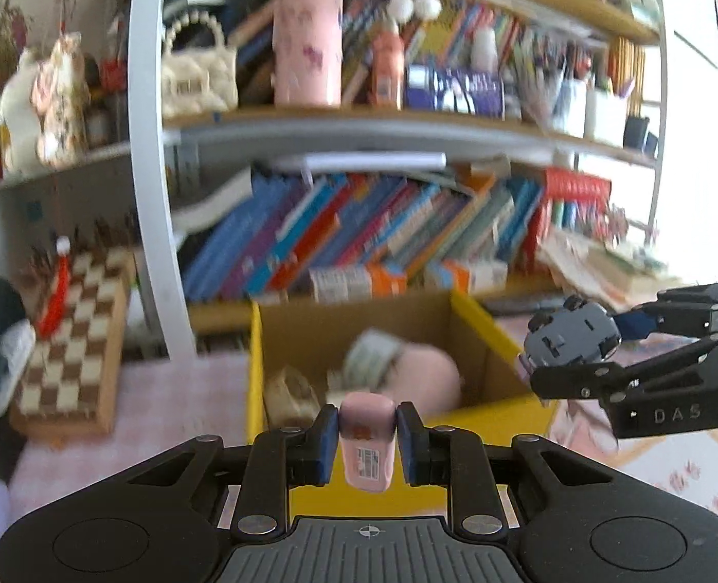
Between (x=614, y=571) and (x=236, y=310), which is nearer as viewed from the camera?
(x=614, y=571)

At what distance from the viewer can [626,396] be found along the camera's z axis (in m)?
0.121

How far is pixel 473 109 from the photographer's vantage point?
0.505 metres

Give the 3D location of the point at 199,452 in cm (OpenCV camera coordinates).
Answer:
(-4.0, 3.9, 8.3)

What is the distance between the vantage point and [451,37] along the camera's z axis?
1.655ft

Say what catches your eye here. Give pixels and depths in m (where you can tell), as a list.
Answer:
- car (571, 338): 0.190 m
- bookshelf (370, 237): 0.608 m
- small pink eraser-like block (368, 440): 0.127 m
- yellow cardboard box (365, 499)
- pink patterned cloth (154, 407): 0.405 m
- chessboard (74, 345): 0.372 m

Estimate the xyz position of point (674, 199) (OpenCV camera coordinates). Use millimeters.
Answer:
(701, -223, 628)

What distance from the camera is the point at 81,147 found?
1.322 feet

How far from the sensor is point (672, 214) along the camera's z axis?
64.0cm

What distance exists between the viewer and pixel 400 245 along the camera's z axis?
63.3cm

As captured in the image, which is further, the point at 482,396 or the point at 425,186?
the point at 425,186

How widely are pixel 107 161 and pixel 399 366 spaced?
2.254 ft

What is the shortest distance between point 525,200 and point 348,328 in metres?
0.451

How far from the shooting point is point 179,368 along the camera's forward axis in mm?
481

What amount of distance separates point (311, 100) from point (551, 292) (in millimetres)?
532

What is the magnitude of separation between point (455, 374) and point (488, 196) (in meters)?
0.387

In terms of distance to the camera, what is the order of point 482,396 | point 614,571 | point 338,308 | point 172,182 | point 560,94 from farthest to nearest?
point 172,182, point 560,94, point 338,308, point 482,396, point 614,571

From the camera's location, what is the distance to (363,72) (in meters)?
0.505
